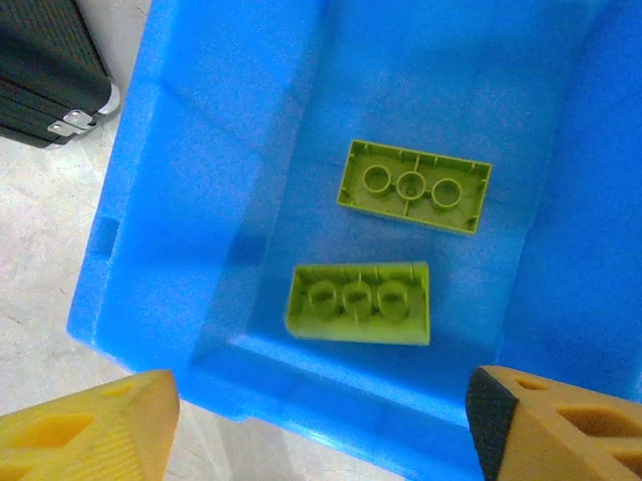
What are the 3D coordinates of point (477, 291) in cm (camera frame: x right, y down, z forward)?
(7.9, 2.4, 19.1)

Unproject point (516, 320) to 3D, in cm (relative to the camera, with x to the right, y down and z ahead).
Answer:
(8.9, 3.5, 17.4)

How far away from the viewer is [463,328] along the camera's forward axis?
19.1 cm

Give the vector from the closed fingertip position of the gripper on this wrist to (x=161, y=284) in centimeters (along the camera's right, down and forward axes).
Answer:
(-5.6, -2.0, 4.6)

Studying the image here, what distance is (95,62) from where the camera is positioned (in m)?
0.224

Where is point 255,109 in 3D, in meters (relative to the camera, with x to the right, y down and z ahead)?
(-0.027, -0.058, 0.173)

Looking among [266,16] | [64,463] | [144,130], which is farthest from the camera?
[266,16]

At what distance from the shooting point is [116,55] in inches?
9.56

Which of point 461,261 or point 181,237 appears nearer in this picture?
point 181,237

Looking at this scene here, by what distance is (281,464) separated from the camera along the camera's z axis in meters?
0.214

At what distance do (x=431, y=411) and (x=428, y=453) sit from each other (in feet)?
0.134

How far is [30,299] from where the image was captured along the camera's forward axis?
0.259 meters

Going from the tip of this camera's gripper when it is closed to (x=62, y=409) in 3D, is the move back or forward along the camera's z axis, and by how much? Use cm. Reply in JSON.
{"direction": "back", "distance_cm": 2.2}

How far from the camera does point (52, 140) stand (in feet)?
0.762

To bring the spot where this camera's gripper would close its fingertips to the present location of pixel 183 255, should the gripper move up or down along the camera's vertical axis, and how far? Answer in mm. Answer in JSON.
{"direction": "up", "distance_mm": 30}

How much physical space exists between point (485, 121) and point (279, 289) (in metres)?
0.136

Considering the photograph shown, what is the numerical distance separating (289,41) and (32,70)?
121 mm

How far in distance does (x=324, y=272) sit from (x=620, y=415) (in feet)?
0.438

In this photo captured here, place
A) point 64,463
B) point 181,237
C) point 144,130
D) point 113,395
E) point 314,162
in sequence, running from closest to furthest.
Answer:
1. point 64,463
2. point 113,395
3. point 144,130
4. point 181,237
5. point 314,162

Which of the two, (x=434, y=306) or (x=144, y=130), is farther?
(x=434, y=306)

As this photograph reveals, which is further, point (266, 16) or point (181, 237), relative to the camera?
point (266, 16)

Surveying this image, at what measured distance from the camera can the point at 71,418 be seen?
6.9 centimetres

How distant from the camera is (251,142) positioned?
0.176 meters

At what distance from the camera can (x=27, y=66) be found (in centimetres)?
18.1

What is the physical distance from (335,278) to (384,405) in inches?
2.45

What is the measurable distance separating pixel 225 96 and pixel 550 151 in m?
0.152

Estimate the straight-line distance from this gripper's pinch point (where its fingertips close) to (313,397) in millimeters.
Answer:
83
